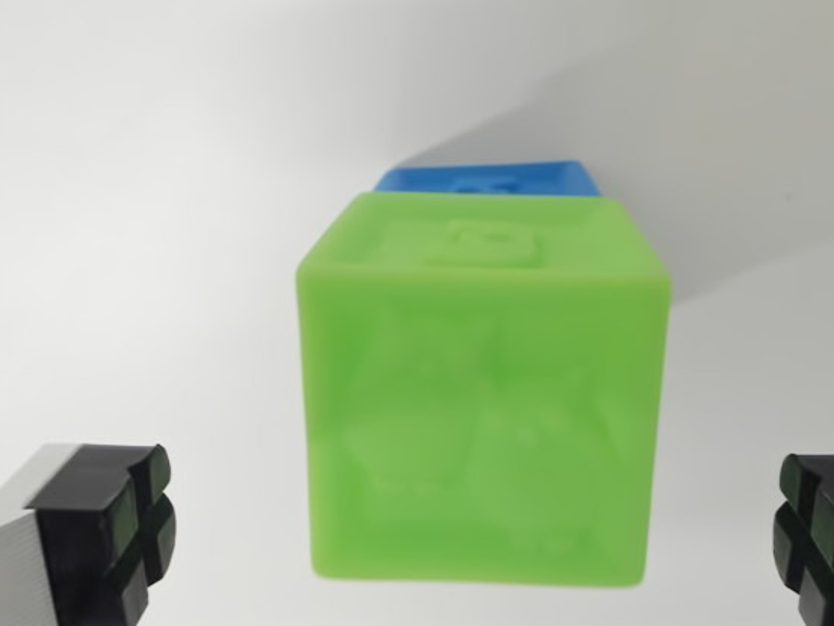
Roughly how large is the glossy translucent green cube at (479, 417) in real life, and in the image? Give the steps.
Physical size ≈ 7.3 cm
Edge pixels: (475, 580), (486, 196)
Apparent size = √((486 - 475)² + (580 - 196)²) = 384 px
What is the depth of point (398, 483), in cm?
12.0
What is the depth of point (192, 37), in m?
0.199
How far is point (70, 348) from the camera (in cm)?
22.5
